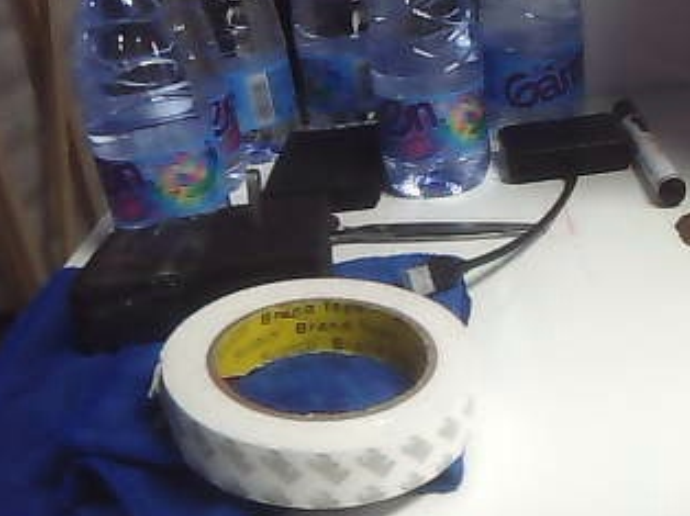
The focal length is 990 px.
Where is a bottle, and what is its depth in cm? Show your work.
Position in the image: (427, 64)
Edges: (369, 49), (476, 37)
Size in the image = √((476 − 369)² + (49 − 37)²) = 108 px
Real size ≈ 6.1 cm
Distance = focal length × real size / size in the image = 990 × 6.1 / 108 = 55.9 cm
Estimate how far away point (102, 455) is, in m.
0.362
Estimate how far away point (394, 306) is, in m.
0.392
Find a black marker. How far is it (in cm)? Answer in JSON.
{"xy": [666, 185], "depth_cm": 54.3}
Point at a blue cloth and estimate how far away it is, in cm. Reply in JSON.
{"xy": [51, 473], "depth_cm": 37.2}
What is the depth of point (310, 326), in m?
0.398
